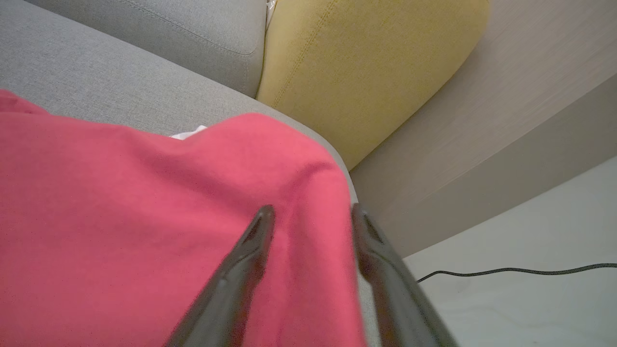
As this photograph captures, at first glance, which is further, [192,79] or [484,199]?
[484,199]

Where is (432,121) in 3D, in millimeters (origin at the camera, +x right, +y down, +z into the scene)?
(255, -148, 488)

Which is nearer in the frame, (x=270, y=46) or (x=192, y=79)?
(x=192, y=79)

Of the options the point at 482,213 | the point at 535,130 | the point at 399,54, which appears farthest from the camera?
the point at 482,213

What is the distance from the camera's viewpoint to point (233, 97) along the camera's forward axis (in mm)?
339

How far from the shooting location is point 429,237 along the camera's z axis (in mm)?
618

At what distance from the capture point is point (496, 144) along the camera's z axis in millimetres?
376

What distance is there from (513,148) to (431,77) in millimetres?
190

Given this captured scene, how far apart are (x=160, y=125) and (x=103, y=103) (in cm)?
4.7

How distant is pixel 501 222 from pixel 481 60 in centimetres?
35.4

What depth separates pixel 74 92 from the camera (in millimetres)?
194

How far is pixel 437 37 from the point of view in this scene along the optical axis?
387mm

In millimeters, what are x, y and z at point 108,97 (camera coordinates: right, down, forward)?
(-184, -87, 211)

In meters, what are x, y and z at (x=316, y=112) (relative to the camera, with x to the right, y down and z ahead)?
(0.015, -0.163, 0.482)

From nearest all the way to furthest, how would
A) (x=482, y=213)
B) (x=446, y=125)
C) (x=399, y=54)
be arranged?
1. (x=399, y=54)
2. (x=446, y=125)
3. (x=482, y=213)

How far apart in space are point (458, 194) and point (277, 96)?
404mm

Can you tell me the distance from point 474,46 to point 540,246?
16.42 inches

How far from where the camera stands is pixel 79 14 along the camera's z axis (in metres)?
0.349

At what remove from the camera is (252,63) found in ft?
1.669

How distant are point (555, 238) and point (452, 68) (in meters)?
0.393

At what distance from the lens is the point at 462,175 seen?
16.33 inches

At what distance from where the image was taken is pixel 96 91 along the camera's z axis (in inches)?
8.16

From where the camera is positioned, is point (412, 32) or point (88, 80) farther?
point (412, 32)
